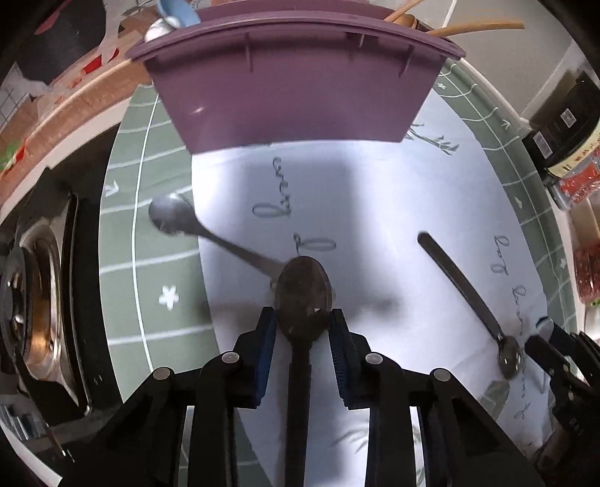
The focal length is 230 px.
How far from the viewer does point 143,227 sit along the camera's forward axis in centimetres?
13.5

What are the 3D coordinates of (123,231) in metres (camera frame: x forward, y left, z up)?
(0.130, 0.127, 0.016)

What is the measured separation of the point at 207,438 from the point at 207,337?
0.286 feet

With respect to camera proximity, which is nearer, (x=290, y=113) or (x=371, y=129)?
(x=290, y=113)

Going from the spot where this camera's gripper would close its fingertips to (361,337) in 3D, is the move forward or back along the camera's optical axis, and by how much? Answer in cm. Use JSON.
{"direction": "back", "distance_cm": 3.7}

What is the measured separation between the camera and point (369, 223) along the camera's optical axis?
0.488 ft

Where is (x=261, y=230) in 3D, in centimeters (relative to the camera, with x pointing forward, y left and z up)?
(14.4, 2.5, 1.4)

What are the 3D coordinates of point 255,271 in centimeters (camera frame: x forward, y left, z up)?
(13.6, 2.7, -1.1)

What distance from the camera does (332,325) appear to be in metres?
0.109

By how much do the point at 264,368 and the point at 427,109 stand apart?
0.283 metres

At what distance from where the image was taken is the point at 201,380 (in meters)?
0.063

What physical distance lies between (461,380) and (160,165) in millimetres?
285

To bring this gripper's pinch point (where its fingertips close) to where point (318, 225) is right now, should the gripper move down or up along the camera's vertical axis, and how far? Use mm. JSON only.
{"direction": "up", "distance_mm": 53}

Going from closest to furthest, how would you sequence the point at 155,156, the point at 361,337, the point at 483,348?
the point at 361,337 < the point at 483,348 < the point at 155,156

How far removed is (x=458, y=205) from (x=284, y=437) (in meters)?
0.215

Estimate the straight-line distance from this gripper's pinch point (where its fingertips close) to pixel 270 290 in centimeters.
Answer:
2.2

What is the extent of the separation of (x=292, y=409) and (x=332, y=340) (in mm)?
52

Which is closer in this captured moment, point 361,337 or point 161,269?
point 361,337

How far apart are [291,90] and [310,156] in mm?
55

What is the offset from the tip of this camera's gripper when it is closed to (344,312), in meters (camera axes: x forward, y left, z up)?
(0.001, -0.026, 0.000)

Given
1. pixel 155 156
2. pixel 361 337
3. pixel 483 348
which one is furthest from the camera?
pixel 155 156

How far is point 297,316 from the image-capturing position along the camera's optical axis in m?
0.120

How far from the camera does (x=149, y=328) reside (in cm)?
11.6

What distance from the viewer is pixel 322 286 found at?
5.00 inches

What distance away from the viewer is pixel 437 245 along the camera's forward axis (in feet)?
0.479

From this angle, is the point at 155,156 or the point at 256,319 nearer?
the point at 256,319

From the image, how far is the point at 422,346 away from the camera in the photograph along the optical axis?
0.414 ft
